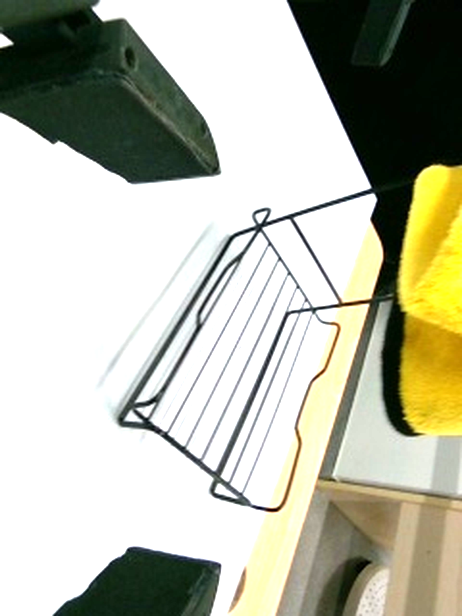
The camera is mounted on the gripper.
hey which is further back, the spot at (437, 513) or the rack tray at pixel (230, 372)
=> The farther one is the spot at (437, 513).
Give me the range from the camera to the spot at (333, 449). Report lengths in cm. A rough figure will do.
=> About 153 centimetres.
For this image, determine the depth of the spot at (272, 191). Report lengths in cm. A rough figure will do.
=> Close to 44 centimetres.
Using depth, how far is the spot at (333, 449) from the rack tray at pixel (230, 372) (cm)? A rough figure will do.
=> The distance is about 132 centimetres.
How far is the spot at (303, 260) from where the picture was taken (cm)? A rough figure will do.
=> Close to 47 centimetres.
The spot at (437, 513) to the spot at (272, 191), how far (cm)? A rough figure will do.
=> My estimate is 124 centimetres.
